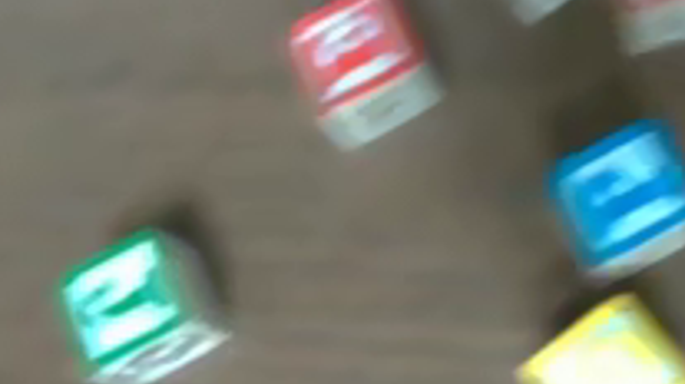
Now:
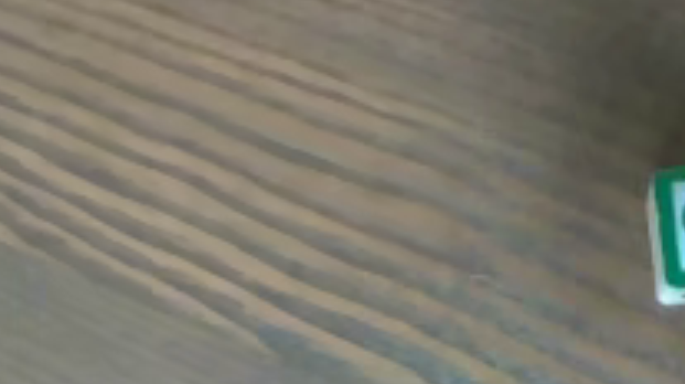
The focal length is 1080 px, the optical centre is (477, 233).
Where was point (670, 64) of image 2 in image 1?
[93, 176]
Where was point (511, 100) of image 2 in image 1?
out of view
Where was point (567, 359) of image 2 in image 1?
out of view
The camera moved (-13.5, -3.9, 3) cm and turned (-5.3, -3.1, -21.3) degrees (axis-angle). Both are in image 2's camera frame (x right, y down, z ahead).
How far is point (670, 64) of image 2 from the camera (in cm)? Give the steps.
Same point in image 1: (93, 176)
Lens distortion: small
Without the rotation = (93, 176) rotated by (5.3, 3.1, 21.3) degrees = (216, -46)
Disparity in x = 216 - 670 = -454 px
Pixels from centre = 216 - 477 = -261 px
Depth = (focal length * move right - pixels from centre * move ahead) / disparity = (1080 * (-13.5) - (-261) * 3) / (-454) = (-14580 - (-783)) / (-454) = -13797 / (-454) = 30.4 cm
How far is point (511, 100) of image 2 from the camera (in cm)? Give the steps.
Same point in image 1: out of view, so can't triangulate
Estimated depth ~ 30.7 cm
